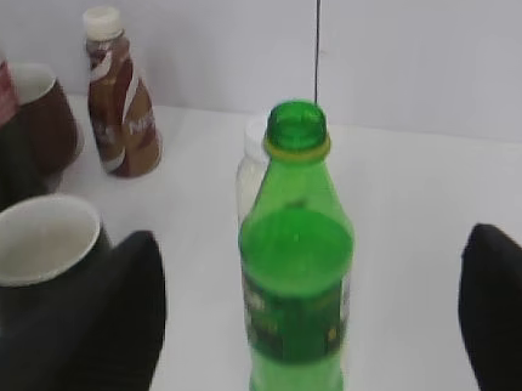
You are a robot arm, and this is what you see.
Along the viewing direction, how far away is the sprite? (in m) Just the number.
0.283

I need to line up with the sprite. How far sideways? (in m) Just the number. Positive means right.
-0.010

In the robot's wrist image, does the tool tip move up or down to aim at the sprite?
down

